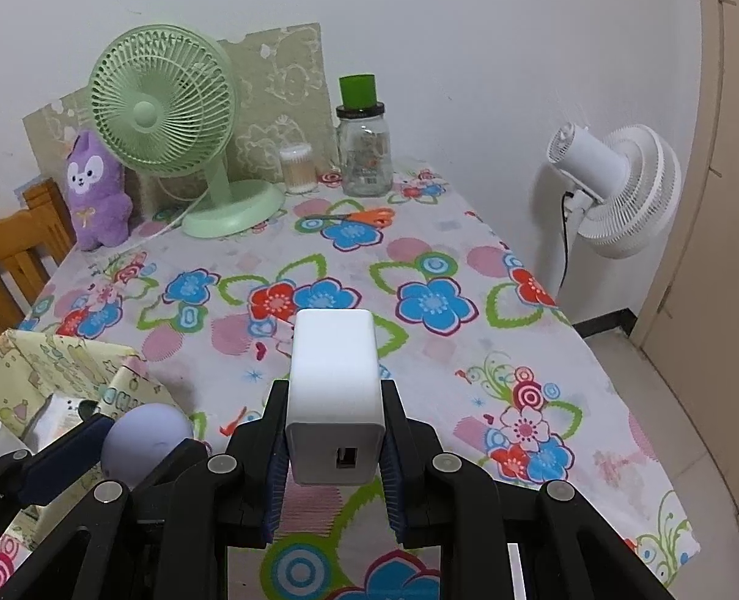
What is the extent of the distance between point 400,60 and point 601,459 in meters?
0.646

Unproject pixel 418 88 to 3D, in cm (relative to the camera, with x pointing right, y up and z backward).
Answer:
(9.7, 38.3, -60.5)

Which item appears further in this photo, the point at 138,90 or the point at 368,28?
the point at 368,28

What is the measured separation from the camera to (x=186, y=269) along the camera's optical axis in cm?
45.8

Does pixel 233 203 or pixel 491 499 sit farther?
pixel 233 203

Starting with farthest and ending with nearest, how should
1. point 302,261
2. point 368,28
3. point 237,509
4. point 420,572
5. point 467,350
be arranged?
1. point 368,28
2. point 302,261
3. point 467,350
4. point 420,572
5. point 237,509

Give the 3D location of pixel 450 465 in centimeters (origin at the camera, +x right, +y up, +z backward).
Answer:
(1.9, -3.7, -7.8)

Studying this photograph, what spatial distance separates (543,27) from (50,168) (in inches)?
40.31

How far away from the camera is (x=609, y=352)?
1.181 m

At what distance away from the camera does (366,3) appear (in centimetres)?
48.9

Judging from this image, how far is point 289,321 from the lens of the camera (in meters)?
0.366

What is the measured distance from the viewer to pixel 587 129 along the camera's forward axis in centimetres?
70.9

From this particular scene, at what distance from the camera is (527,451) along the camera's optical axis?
24.1cm

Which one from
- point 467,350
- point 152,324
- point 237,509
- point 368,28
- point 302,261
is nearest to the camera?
point 237,509

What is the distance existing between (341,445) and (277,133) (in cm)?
63.1

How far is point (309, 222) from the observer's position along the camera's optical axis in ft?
1.704

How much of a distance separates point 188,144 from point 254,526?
0.452 m

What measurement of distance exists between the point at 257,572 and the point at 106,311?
380 millimetres

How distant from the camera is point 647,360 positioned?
1.129m

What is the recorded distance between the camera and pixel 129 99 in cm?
33.6

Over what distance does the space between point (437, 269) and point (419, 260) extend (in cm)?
2.8

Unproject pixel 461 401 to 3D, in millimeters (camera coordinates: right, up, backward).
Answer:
(73, -79, -282)

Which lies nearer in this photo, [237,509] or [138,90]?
[237,509]
